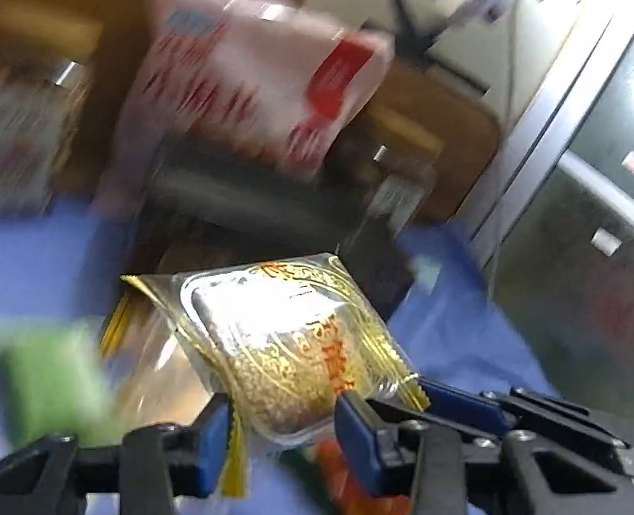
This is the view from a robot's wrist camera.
Looking at the spot at pixel <532, 361> and the pink-and-white bag near <256, 75>, the camera sits closer to the pink-and-white bag near <256, 75>.
Looking at the spot at pixel <291, 199> and the jar near <24, 120>, the camera sits closer to the jar near <24, 120>.
Looking at the black basket near <230, 197> and the spot at pixel <252, 360>, the camera sits closer to the spot at pixel <252, 360>.
Looking at the spot at pixel <23, 174> and the green packet near <50, 378>, the camera sits closer to the green packet near <50, 378>.
